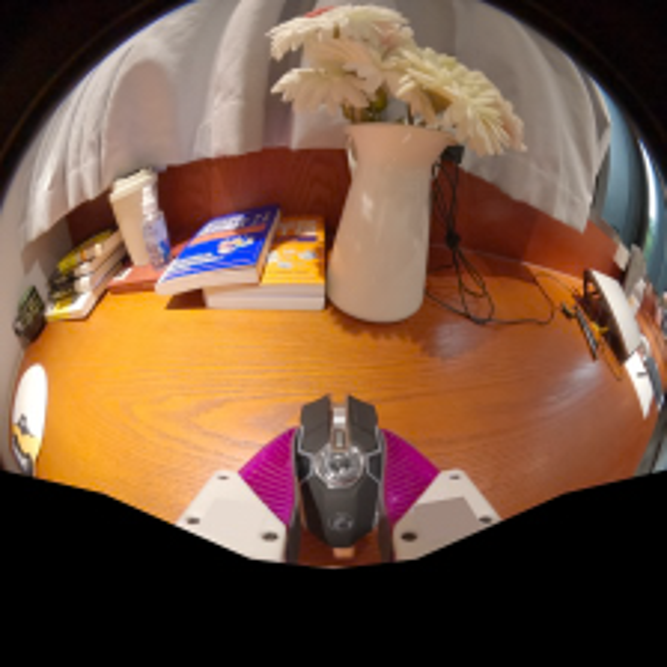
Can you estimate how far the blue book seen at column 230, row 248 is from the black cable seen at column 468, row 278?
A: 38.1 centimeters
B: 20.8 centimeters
A
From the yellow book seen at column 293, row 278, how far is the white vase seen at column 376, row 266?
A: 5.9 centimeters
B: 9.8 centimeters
B
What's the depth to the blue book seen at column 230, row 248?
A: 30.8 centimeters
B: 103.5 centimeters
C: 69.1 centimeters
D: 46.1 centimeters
A
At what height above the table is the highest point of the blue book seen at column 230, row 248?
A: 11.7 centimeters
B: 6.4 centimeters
B
